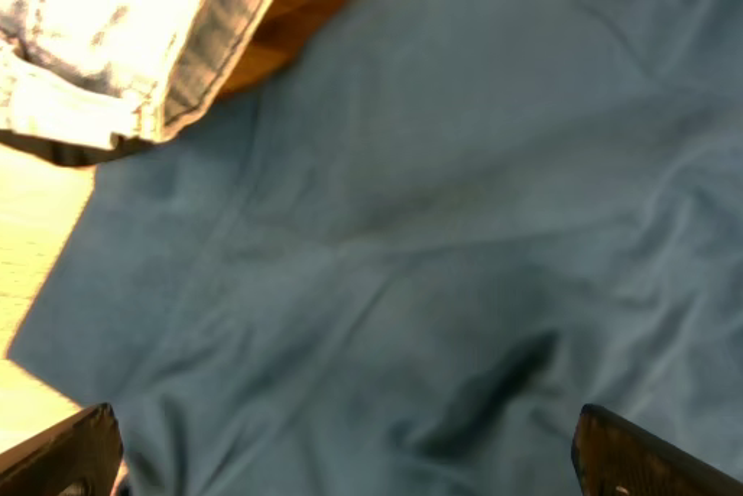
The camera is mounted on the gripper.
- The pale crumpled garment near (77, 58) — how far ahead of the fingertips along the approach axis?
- 2.7 inches.
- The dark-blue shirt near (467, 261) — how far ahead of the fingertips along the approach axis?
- 6.7 inches.
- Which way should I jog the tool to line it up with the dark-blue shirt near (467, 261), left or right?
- Right.
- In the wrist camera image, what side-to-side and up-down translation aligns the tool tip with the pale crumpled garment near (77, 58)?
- Left: 2.9 inches, up: 2.6 inches.
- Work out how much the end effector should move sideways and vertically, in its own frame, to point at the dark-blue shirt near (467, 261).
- Right: 2.7 inches, down: 1.8 inches.
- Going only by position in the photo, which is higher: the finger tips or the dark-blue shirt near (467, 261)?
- The dark-blue shirt near (467, 261).
